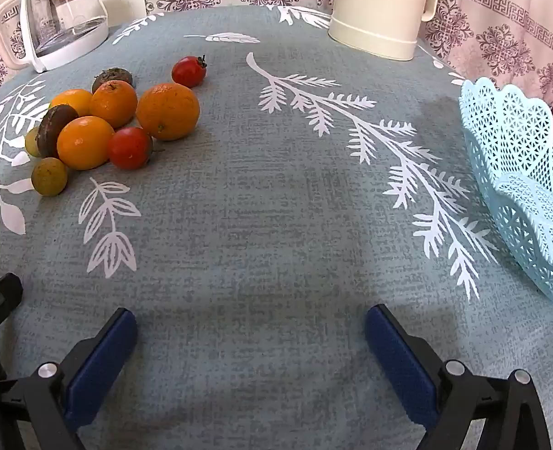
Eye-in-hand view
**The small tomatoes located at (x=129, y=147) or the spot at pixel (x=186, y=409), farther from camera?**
The small tomatoes located at (x=129, y=147), by depth.

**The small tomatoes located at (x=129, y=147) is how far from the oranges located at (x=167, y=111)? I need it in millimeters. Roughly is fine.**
Just about 32 millimetres.

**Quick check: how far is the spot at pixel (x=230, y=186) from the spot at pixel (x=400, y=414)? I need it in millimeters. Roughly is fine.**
136 millimetres or so.

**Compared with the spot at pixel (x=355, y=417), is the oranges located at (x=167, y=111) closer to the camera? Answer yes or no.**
no

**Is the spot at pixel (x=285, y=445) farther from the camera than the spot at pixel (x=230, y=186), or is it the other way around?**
The spot at pixel (x=230, y=186).

